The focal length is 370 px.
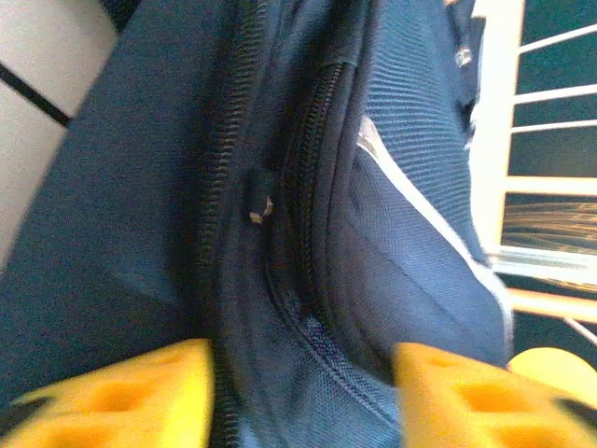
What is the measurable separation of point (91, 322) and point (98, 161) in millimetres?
40

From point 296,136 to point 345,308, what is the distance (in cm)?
4.6

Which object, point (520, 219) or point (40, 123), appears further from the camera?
point (520, 219)

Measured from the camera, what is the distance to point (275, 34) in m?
0.091

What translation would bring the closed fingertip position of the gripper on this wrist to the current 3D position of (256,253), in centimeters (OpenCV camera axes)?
(-1.2, -2.7, 0.3)

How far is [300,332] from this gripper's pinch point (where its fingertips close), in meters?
0.007

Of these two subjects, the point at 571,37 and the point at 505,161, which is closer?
the point at 571,37

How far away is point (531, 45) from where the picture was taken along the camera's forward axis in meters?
0.385

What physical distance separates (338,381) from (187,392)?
0.044 meters

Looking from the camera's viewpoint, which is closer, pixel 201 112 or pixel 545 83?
pixel 201 112

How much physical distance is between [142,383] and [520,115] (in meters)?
0.535

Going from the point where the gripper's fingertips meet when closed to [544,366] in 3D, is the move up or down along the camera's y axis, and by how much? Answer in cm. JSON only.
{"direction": "down", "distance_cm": 23.0}

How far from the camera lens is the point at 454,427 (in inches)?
2.37

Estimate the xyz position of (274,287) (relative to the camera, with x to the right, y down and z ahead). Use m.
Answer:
(-0.006, 0.016, 0.095)

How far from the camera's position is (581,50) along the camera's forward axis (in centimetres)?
37.6

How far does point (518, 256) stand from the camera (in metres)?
0.772

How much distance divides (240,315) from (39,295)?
4.7 centimetres

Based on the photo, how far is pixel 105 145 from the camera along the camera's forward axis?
0.298 ft

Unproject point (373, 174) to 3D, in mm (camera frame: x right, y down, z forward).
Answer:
(22, -15, 106)

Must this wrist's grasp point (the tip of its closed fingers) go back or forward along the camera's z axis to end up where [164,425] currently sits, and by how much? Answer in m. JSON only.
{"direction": "back", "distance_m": 0.032}

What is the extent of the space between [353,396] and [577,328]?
80.2 cm

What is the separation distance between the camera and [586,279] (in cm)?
72.5

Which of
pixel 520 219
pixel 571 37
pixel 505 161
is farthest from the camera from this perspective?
pixel 520 219

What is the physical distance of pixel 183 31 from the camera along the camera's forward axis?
0.308 ft

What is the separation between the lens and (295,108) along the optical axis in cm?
10.0

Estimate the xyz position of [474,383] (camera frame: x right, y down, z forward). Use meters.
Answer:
(0.035, 0.031, 0.072)

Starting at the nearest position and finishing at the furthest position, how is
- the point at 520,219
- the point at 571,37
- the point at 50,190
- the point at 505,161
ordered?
the point at 50,190, the point at 571,37, the point at 505,161, the point at 520,219
